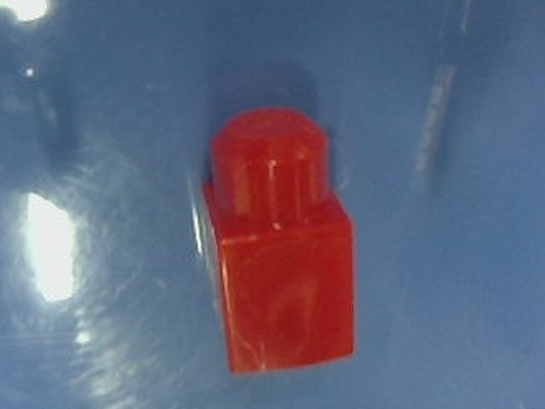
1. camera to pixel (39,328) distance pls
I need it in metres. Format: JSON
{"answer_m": 0.194}
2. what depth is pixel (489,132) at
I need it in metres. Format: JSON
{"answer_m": 0.196}
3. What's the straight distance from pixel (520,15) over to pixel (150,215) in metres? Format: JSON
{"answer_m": 0.100}
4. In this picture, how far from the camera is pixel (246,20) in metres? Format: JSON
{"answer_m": 0.169}
